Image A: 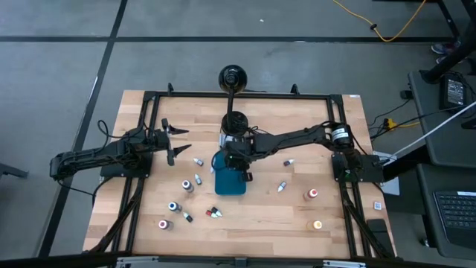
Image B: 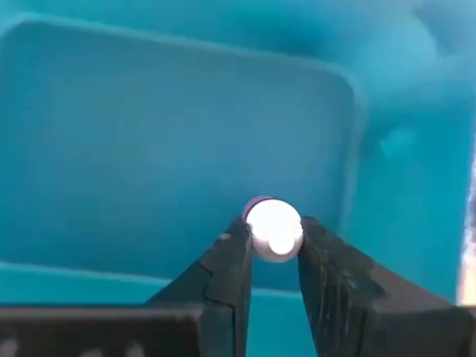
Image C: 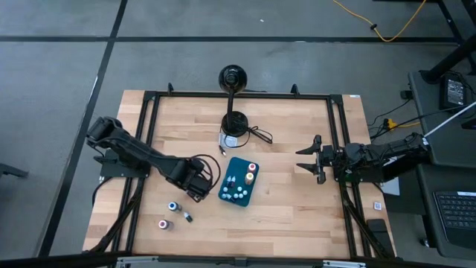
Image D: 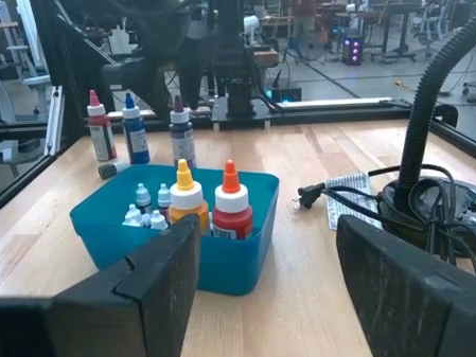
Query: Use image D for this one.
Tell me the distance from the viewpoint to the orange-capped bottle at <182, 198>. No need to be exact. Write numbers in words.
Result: Eleven inches.
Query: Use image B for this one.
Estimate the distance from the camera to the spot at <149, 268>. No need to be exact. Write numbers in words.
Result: Six inches.
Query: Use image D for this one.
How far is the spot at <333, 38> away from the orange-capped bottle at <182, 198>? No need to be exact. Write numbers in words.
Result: One hundred sixty-seven inches.
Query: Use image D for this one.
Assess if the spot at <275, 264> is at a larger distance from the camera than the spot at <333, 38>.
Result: No.
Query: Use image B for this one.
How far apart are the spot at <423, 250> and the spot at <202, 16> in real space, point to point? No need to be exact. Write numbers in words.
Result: Five inches.
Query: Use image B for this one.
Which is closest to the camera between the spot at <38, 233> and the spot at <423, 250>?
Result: The spot at <423, 250>.
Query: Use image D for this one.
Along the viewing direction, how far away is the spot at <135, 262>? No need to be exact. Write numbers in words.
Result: Three inches.
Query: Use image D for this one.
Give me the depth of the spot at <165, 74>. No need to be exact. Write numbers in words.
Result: Nineteen inches.
